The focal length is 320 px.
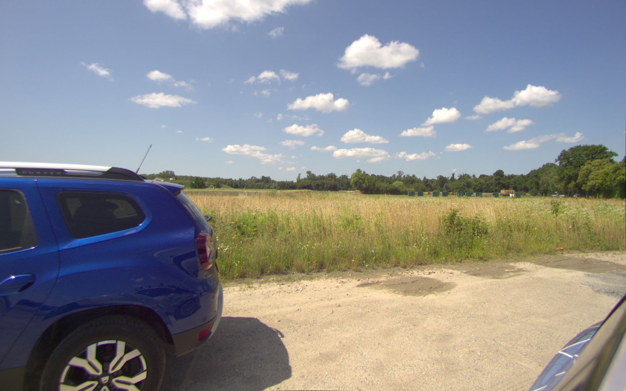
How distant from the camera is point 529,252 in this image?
8293mm

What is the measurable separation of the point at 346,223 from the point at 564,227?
266 inches

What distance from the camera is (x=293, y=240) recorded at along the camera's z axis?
7330 mm

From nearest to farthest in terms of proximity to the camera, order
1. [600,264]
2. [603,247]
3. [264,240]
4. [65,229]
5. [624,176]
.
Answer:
[65,229] → [264,240] → [600,264] → [603,247] → [624,176]

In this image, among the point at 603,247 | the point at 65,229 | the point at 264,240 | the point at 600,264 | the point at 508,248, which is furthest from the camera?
the point at 603,247

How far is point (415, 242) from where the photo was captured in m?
7.25

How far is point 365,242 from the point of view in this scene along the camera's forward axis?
286 inches

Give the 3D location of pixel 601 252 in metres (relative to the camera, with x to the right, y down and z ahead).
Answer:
(7.64, 1.52, 8.44)

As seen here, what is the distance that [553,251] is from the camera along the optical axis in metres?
8.32

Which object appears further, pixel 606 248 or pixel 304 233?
pixel 606 248

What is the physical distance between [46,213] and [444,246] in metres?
7.67

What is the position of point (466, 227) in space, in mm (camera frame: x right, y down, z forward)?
(4446, 963, 9159)

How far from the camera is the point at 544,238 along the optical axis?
9.30m

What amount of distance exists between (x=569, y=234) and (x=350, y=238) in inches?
271

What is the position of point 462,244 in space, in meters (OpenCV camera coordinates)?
(3.89, 1.29, 8.21)

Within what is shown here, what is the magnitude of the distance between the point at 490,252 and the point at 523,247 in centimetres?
143

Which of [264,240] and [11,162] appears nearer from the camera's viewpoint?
[11,162]

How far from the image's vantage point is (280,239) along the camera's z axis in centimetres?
736

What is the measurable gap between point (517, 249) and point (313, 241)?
5650 mm

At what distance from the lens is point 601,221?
10298 mm

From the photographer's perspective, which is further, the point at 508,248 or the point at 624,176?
the point at 624,176

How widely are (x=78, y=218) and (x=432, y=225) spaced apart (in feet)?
25.4

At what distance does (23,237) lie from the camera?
2.00 m
